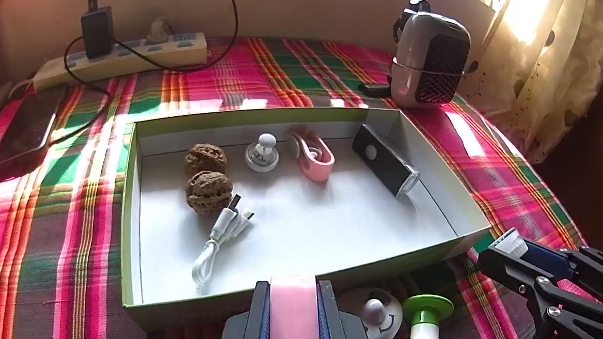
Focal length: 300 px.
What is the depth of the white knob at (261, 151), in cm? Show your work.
Real size: about 2.4 cm
Endpoints: (254, 143), (275, 167)
Size in pixels = sqrt((275 - 254)^2 + (167 - 143)^2) = 32 px
Distance = focal length * real size / size in pixels = 300 * 2.4 / 32 = 22.5 cm
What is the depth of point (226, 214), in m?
0.177
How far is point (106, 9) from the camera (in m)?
0.262
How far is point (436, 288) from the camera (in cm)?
18.8
